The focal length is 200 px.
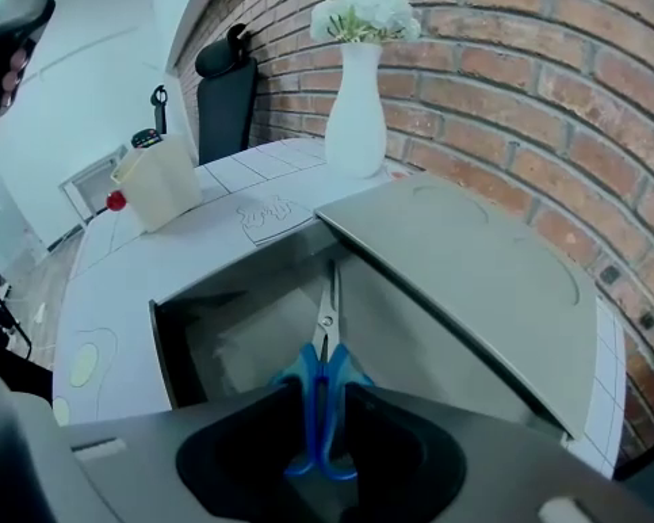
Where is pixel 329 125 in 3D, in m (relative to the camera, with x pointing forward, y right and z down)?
(0.310, 0.005, -0.225)

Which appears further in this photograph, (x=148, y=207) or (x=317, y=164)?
(x=317, y=164)

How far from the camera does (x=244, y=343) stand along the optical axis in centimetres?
12.9

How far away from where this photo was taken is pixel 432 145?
317 mm

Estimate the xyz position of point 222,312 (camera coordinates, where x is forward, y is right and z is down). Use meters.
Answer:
(0.141, -0.079, 0.037)

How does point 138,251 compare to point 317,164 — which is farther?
point 317,164

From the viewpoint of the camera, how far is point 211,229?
237 millimetres

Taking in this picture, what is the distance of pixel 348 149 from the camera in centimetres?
30.6

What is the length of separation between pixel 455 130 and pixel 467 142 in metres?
0.028

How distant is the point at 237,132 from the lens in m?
0.624

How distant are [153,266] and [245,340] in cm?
16.6

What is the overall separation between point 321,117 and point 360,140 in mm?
286

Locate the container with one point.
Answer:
(428, 336)

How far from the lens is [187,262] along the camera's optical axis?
0.198 m

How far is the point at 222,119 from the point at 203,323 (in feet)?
2.807

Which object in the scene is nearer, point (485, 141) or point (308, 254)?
point (308, 254)

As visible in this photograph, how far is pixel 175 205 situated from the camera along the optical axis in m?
0.249

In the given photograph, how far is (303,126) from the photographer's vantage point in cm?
55.6
